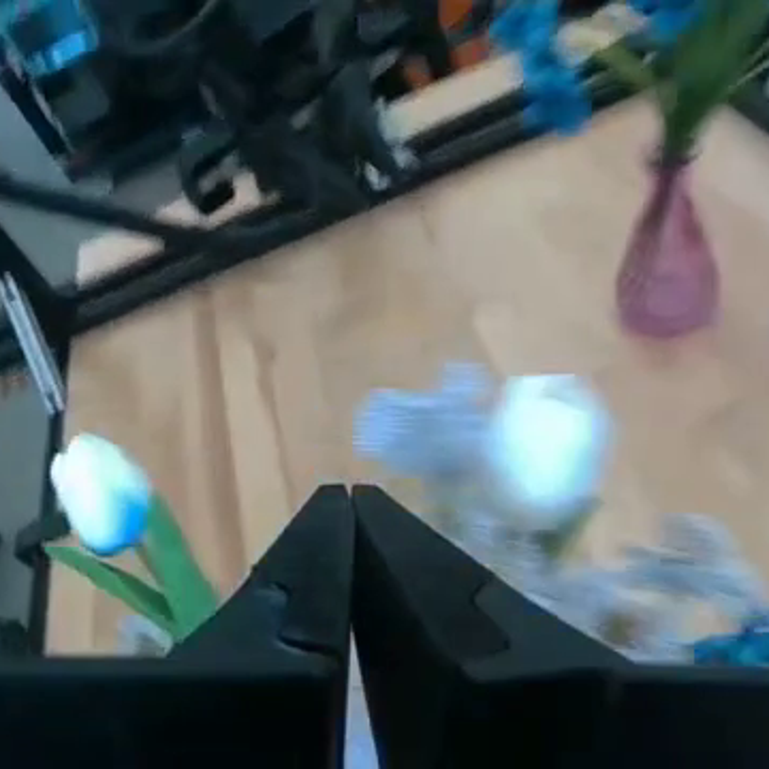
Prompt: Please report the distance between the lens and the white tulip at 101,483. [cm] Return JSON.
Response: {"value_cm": 24.7}

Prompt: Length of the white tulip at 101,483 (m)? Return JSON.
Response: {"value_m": 0.047}

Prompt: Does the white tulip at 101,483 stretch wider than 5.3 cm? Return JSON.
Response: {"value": false}

